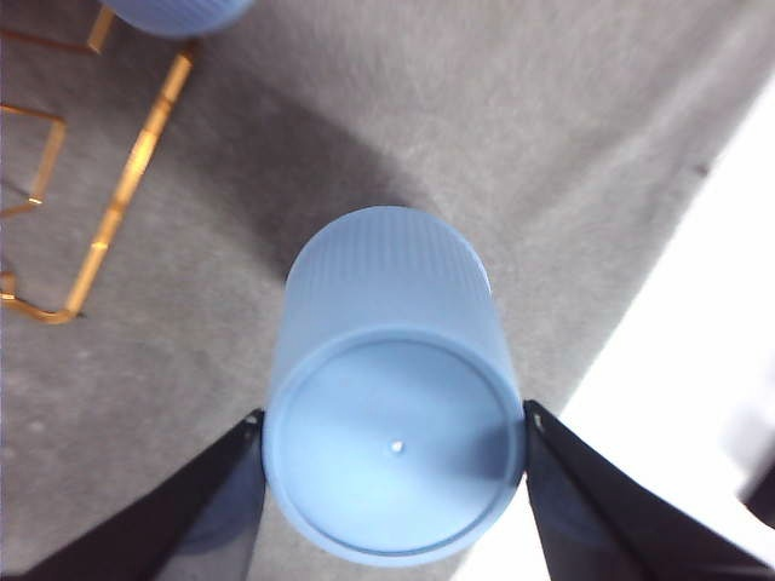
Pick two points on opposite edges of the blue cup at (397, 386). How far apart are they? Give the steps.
Actual span ≈ 5.0 cm
Edges: (271, 386), (516, 386)
Apparent span = 516 − 271 = 245 px
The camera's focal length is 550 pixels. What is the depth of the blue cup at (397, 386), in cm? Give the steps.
Distance = focal length × actual span ÷ apparent span = 550 × 5.0 ÷ 245 = 11.2 cm
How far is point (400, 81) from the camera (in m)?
0.27
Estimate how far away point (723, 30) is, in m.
0.27
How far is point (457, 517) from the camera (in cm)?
12.1
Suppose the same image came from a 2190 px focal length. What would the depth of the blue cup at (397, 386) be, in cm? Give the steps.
Distance = focal length × actual span ÷ apparent span = 2190 × 5.0 ÷ 245 = 44.7 cm
